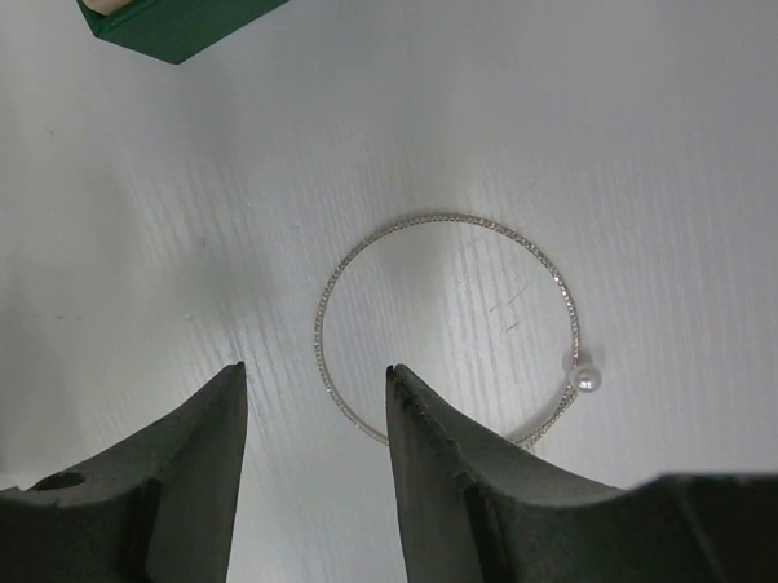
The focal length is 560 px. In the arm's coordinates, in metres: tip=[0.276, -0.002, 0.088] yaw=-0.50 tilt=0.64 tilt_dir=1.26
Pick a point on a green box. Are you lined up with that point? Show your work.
Green box: pixel (164, 29)
Going straight down, the gripper lands at: (344, 301)
Error right in the picture ≈ -0.053 m
Error up in the picture ≈ 0.094 m
Picture right, in the arm's axes = (cos(yaw), sin(yaw)) = (cos(-0.50), sin(-0.50)) = (0.878, -0.479)
Picture up, in the arm's axes = (-sin(yaw), cos(yaw)) = (0.479, 0.878)
Move = error right × picture right + error up × picture up = -0.053 × (0.878, -0.479) + 0.094 × (0.479, 0.878) = (-0.002, 0.108) m
New position = tip + move = (0.276, -0.002) + (-0.002, 0.108) = (0.274, 0.106) m
Distance to move = √((-0.002)² + 0.108²) = 0.108 m
Lined up (within 0.02 m)? 0.108 ≥ 0.02, so no
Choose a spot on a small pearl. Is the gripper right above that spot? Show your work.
Small pearl: pixel (583, 374)
Going straight down, the gripper lands at: (344, 301)
Error right in the picture ≈ 0.096 m
Error up in the picture ≈ -0.025 m
Picture right, in the arm's axes = (cos(yaw), sin(yaw)) = (cos(-0.50), sin(-0.50)) = (0.878, -0.479)
Picture up, in the arm's axes = (-sin(yaw), cos(yaw)) = (0.479, 0.878)
Move = error right × picture right + error up × picture up = 0.096 × (0.878, -0.479) + (-0.025) × (0.479, 0.878) = (0.072, -0.068) m
New position = tip + move = (0.276, -0.002) + (0.072, -0.068) = (0.348, -0.070) m
Distance to move = √(0.072² + (-0.068)²) = 0.099 m
Lined up (within 0.02 m)? 0.099 ≥ 0.02, so no
